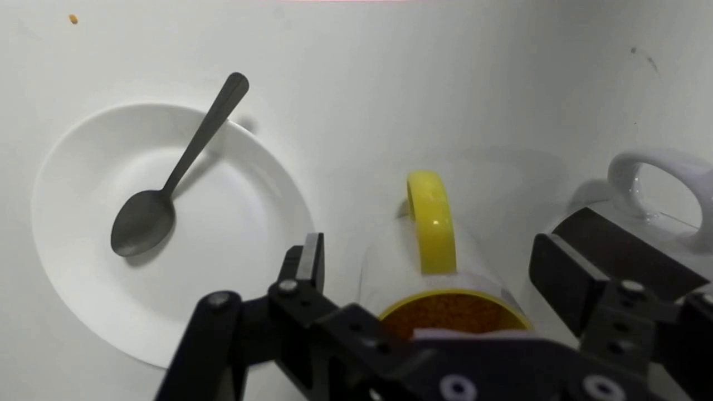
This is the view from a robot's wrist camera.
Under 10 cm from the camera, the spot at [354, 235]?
no
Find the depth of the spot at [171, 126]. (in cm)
Depth: 22.6 cm.
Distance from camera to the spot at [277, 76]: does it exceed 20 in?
no
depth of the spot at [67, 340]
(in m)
Maybe 0.294 m.
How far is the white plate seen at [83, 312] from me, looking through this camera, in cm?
I'd say 26.4 cm.
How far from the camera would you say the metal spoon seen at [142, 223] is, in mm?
It's roughly 240 mm from the lens.
